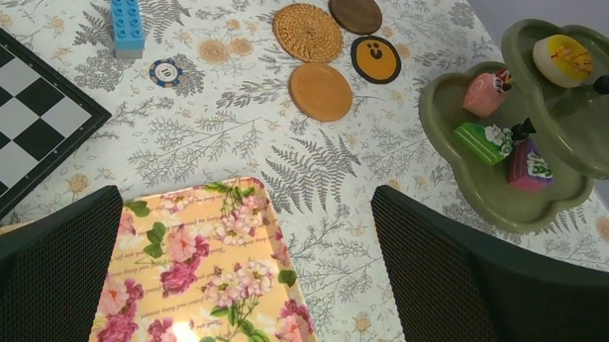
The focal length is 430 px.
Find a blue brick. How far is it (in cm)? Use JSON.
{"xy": [128, 34], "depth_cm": 48.9}
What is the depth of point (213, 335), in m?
0.406
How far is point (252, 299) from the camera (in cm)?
43.2
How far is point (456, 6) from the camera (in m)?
0.749
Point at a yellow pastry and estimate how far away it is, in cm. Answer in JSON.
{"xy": [562, 60], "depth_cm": 49.3}
